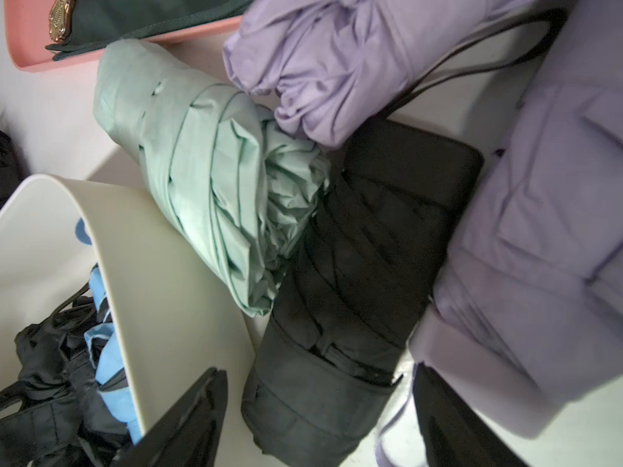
(1) Where does the green umbrella near x=205, y=173 sit, left or right, with respect to the gripper? Answer in JSON.
Solution: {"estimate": "left"}
(2) Tell the distance of the fingers tips to the purple umbrella near x=326, y=68. I need it in inches. Answer in JSON.
Solution: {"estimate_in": 4.0}
(3) what's the in-plane offset to the black covered umbrella near x=351, y=263 from the tool tip's line
I need it in inches. Answer in JSON. Positive means right and up.
Solution: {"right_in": 0.5, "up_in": 1.2}
